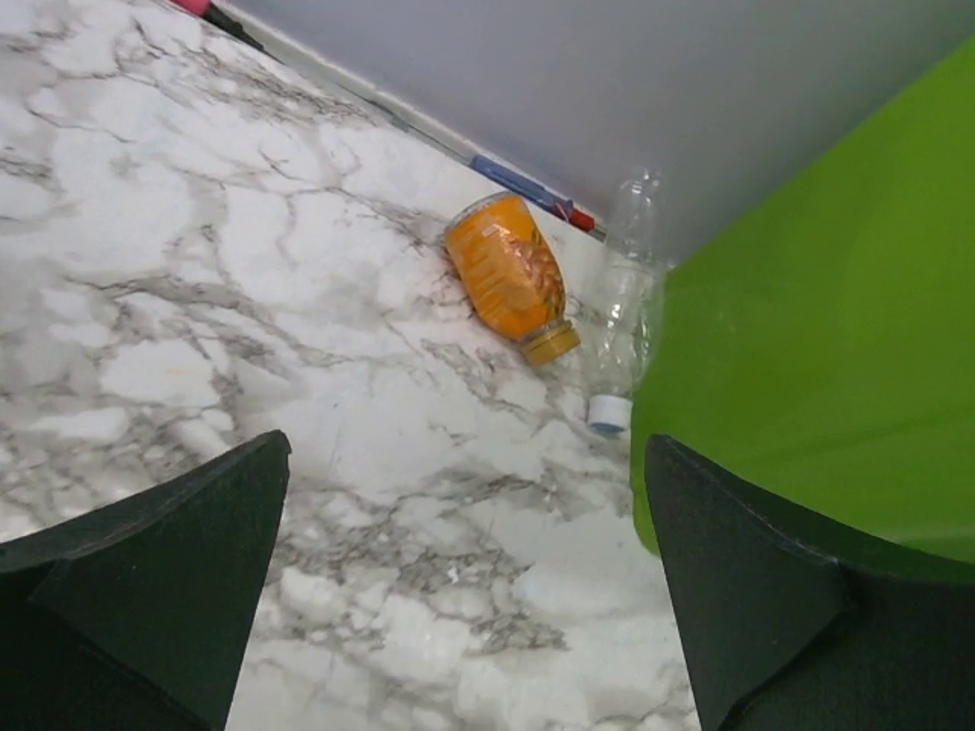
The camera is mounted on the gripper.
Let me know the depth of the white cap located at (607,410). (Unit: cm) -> About 42.8 cm.
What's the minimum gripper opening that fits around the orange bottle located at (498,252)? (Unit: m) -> About 0.064 m.
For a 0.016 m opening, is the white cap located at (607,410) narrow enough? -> No.
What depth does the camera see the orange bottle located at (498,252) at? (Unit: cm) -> About 39.2 cm.
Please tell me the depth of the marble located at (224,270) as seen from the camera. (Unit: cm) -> About 36.1 cm.
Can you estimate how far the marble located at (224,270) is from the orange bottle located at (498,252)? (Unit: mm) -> About 171 mm.
